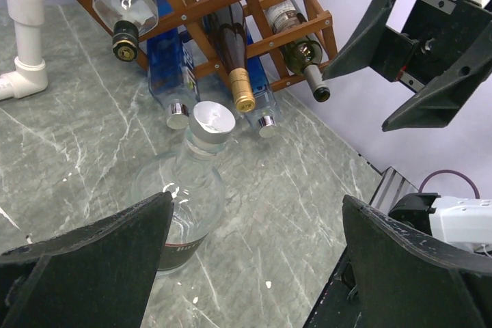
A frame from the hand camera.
### Tell me the along-axis distance from the gripper's tips to the gold-capped dark bottle at (225, 25).
Approximately 0.392 metres.

### fingertips—the silver cap at (212, 119) distance?
Approximately 0.088 metres.

### Tell me which way, left or right, the TCP should go for the gold-capped dark bottle at (225, 25).
Left.

